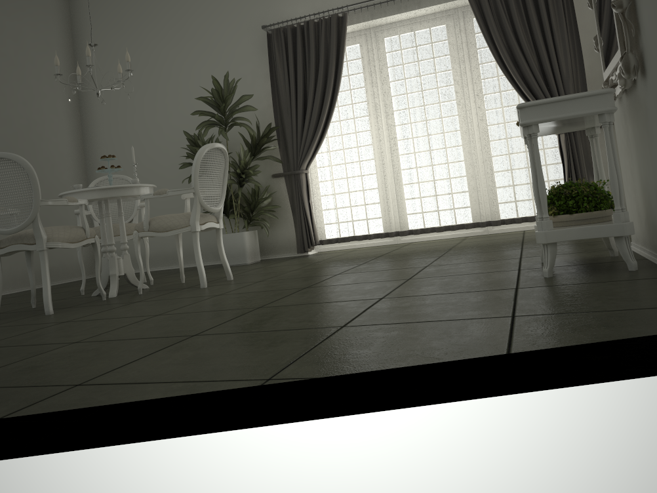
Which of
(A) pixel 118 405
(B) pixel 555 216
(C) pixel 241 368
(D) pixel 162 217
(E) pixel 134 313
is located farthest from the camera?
(D) pixel 162 217

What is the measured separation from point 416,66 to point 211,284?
3242mm

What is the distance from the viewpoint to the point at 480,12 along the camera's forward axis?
5671 mm

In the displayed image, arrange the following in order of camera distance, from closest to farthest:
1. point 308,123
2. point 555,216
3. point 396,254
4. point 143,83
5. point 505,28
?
point 555,216
point 396,254
point 505,28
point 308,123
point 143,83

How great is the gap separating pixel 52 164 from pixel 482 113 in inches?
203

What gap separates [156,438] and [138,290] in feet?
9.84

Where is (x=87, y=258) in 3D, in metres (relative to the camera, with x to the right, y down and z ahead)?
(-3.12, 0.15, 7.55)

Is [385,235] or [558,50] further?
[385,235]

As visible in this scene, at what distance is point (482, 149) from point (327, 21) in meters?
2.19

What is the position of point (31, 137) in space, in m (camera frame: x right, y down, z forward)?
(-3.54, -1.30, 6.81)

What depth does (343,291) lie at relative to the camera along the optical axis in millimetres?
3072

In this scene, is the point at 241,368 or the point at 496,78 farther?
the point at 496,78

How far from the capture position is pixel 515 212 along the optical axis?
5.80m

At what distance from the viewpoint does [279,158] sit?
22.0 feet

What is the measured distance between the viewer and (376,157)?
6.26 m

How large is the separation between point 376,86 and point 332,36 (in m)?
0.72

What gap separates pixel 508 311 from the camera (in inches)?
79.0

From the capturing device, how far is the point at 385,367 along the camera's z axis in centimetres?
150

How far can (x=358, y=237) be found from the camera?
637 cm

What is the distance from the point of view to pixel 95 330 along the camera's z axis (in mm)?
2805

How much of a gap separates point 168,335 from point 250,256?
3.97 metres

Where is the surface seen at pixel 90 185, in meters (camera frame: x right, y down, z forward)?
(-2.25, -0.57, 5.47)

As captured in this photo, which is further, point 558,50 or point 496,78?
point 496,78
